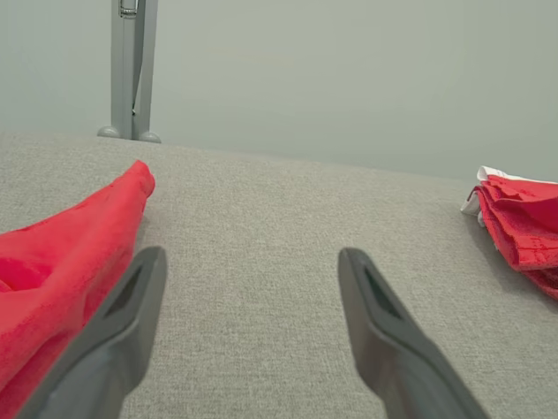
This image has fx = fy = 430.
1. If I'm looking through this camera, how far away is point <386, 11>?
~68.7cm.
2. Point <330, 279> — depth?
~27.8cm.
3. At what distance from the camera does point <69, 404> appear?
~6.3cm.
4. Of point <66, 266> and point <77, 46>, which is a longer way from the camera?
Point <77, 46>.
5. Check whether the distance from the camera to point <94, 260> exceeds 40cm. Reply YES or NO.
NO.
